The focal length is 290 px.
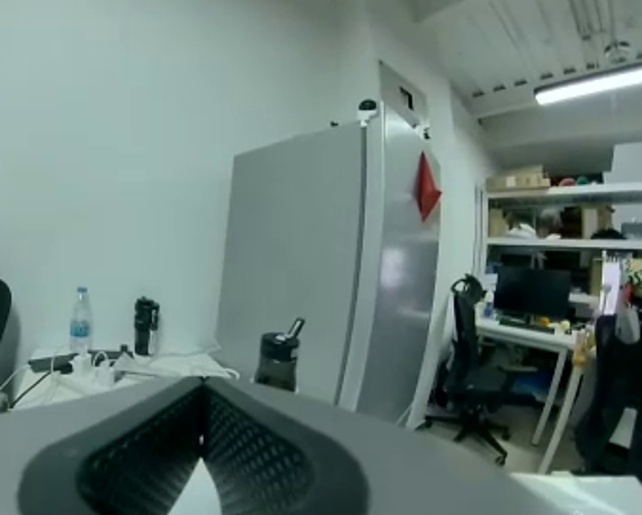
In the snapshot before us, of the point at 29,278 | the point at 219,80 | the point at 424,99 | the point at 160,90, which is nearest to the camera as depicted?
the point at 29,278

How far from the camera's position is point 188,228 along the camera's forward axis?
94.6 centimetres

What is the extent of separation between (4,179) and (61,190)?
0.637 ft

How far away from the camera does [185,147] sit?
908 mm

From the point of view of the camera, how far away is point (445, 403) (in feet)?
7.756

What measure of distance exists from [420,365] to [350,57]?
1.466 m

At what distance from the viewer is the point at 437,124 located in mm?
1764

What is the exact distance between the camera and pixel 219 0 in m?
0.945

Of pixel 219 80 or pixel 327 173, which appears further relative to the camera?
pixel 219 80

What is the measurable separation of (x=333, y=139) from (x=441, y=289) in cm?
144.1

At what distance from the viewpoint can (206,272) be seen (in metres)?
1.008

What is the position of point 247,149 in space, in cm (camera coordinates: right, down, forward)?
(-27.7, -44.2, 109.6)

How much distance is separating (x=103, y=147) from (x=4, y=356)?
0.795 meters

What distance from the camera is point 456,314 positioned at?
2062 millimetres

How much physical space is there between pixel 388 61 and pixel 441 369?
2.111m

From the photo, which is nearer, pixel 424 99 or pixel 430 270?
pixel 430 270

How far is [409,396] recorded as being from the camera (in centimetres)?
98.6

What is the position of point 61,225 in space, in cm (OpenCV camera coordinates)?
(-78.1, -9.2, 63.3)

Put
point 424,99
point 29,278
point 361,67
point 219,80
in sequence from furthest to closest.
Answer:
point 424,99
point 361,67
point 219,80
point 29,278

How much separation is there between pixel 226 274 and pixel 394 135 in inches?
25.89

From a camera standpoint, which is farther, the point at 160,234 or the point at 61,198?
the point at 160,234

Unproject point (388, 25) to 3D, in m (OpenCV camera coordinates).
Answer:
(0.486, -1.281, 1.437)

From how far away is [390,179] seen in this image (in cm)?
65.5
